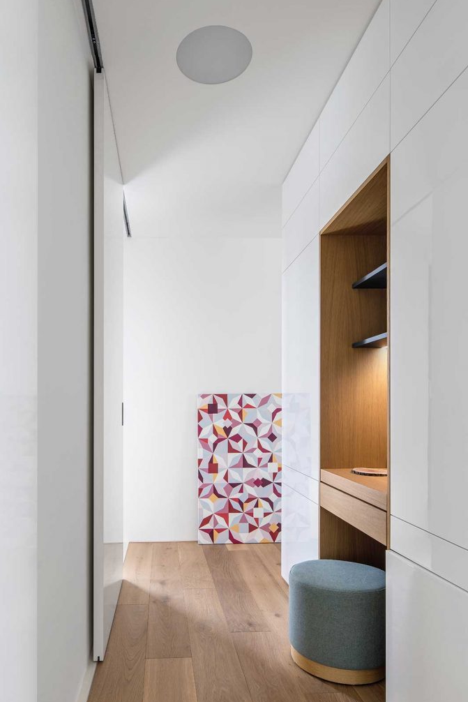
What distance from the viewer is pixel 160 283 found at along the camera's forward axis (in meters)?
5.06

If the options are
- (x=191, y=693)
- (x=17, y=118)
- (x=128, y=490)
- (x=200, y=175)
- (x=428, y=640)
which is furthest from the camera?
(x=128, y=490)

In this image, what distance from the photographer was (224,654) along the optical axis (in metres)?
2.49

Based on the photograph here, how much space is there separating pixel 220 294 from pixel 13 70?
4103mm

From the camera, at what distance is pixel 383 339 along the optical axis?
2.60 metres

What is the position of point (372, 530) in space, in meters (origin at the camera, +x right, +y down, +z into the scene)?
(0.52, 0.68, 2.18)

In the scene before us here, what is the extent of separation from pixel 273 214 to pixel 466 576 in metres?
3.51

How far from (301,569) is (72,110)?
2.04m

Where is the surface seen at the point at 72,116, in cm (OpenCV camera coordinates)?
(-56, -81, 204)

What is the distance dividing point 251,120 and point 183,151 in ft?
1.77

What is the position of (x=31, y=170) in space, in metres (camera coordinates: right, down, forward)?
(-0.41, -0.36, 1.18)

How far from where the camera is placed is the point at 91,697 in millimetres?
2087

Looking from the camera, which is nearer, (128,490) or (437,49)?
(437,49)

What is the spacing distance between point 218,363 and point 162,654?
2.86 metres

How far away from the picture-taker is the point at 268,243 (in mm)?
5235

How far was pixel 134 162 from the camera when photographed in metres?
3.64

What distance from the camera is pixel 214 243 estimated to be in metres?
5.17

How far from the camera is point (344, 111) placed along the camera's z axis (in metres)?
2.62

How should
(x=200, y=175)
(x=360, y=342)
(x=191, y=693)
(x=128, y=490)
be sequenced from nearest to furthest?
(x=191, y=693), (x=360, y=342), (x=200, y=175), (x=128, y=490)

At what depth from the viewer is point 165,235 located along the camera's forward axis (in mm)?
5089

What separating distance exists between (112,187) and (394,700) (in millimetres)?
2613

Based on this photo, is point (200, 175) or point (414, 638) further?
point (200, 175)

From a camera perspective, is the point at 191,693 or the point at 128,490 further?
the point at 128,490
